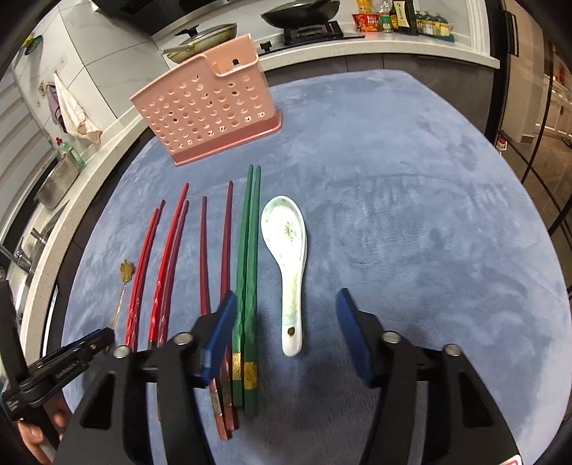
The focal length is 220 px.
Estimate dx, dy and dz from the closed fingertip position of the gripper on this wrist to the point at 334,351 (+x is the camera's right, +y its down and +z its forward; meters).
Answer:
(0.028, 0.033, -0.005)

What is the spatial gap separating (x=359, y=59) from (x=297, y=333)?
2.360 feet

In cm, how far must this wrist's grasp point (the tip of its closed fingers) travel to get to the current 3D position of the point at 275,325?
2.8

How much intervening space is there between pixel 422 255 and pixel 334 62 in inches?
25.21

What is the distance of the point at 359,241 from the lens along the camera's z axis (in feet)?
0.525

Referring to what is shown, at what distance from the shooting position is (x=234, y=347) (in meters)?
0.138

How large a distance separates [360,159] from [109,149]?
71.7 centimetres

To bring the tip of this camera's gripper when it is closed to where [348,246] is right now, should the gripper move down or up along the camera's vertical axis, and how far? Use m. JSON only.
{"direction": "up", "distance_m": 0.032}

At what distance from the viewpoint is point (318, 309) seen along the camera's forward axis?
142 millimetres

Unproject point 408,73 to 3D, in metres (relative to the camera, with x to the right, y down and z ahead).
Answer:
(0.386, -0.535, 0.476)

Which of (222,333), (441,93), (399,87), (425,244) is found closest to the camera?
(222,333)

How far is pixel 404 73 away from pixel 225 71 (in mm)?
379

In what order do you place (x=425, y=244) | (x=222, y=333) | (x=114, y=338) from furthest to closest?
1. (x=114, y=338)
2. (x=425, y=244)
3. (x=222, y=333)

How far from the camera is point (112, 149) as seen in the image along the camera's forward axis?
1.456 feet

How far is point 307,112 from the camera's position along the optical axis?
291mm

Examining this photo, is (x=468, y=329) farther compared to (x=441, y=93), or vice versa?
(x=441, y=93)

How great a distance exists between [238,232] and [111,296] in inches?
7.65

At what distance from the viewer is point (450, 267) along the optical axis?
12.6 cm

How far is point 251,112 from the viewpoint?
25.5 cm

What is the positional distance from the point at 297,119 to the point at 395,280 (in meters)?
0.259

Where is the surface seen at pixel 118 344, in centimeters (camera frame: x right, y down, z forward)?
(-18.4, 11.3, 16.8)

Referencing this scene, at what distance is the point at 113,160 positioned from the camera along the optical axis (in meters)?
0.444

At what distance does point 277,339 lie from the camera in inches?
5.43

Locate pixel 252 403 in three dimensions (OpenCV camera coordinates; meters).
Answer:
(-0.022, 0.105, 0.114)

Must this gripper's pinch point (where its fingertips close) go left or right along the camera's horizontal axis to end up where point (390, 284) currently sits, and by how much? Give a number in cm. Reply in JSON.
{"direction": "right", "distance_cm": 6.8}

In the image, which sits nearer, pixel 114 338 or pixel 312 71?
pixel 114 338

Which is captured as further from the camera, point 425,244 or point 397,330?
point 425,244
